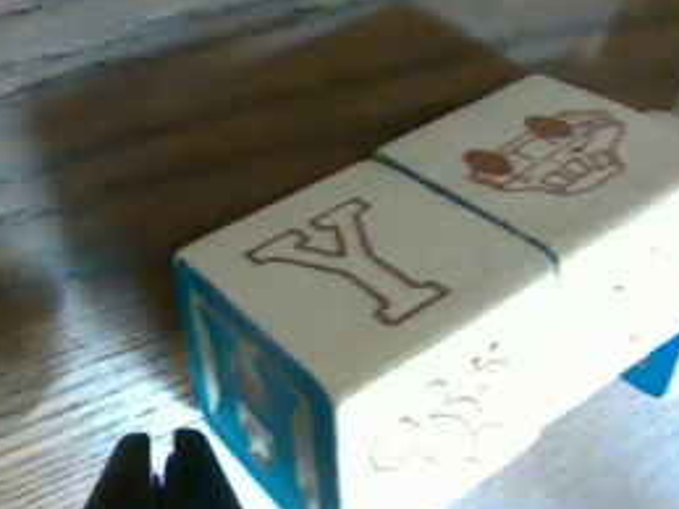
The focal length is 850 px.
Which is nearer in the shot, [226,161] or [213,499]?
[213,499]

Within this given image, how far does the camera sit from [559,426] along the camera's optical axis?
0.194 metres

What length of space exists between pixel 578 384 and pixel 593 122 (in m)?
0.034

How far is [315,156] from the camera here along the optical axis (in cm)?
10.9

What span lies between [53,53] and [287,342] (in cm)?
3.7

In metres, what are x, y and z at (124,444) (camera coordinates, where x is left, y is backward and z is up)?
(0.022, -0.088, -0.020)

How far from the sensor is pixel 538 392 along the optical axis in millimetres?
106

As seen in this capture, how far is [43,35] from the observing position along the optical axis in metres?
0.077

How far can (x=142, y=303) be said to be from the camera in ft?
0.332

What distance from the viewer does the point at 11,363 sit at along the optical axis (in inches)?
3.65

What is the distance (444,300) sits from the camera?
0.093 meters

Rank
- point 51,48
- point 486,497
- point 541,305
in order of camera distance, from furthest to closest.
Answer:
point 486,497 → point 541,305 → point 51,48

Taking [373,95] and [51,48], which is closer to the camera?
[51,48]

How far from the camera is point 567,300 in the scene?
0.101 metres

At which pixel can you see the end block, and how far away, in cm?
(365, 360), 8.7 cm

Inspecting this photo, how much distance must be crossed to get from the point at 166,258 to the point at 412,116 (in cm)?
3.9

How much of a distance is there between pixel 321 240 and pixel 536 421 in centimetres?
3.4

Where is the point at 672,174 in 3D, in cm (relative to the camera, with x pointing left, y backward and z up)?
(-3.8, -10.9, 1.0)
